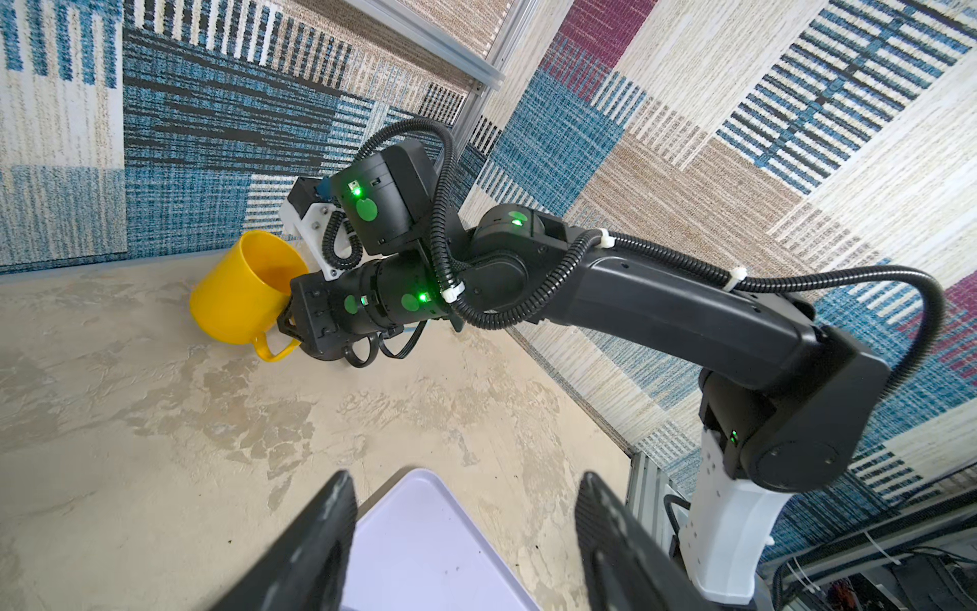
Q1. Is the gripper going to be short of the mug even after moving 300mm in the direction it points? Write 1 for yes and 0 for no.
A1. 0

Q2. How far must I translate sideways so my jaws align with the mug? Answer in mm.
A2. 222mm left

